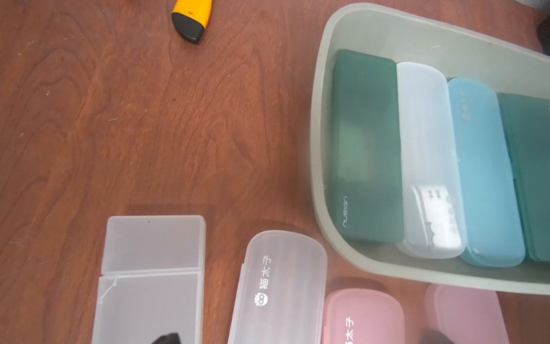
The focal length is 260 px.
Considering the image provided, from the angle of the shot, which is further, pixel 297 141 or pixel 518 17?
pixel 518 17

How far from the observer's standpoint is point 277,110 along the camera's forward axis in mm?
292

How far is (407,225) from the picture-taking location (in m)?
0.244

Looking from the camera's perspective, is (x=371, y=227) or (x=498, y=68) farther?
(x=498, y=68)

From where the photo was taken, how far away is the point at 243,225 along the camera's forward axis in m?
0.246

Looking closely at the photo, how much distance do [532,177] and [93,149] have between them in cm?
46.0

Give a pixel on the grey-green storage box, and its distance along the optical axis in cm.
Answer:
(457, 282), 18.3 cm

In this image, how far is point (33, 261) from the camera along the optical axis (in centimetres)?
22.2

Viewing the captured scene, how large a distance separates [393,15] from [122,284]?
1.127 ft

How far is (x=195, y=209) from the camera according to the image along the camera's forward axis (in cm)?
24.7

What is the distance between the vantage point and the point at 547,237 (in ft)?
0.790

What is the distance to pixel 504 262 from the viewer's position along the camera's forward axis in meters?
0.237

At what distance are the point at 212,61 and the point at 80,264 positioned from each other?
0.722 feet

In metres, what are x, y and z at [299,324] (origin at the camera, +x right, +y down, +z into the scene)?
(0.021, 0.123, 0.211)

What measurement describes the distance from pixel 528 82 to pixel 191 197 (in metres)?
0.418

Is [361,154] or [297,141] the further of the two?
[297,141]

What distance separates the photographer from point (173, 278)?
20.6 centimetres

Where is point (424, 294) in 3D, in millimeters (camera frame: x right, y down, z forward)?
(154, 118, 240)

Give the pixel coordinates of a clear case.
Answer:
(279,316)
